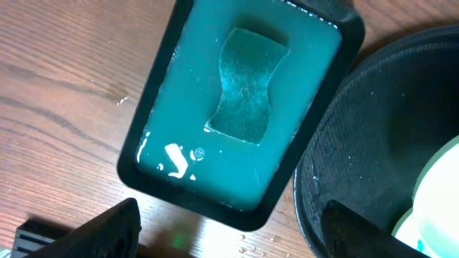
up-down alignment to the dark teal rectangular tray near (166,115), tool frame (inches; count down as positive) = +1.5
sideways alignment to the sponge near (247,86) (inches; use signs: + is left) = -0.7
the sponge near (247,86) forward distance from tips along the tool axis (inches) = 7.0
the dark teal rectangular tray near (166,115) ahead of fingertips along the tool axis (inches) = 7.5
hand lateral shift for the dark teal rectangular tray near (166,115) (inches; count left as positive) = +3.1
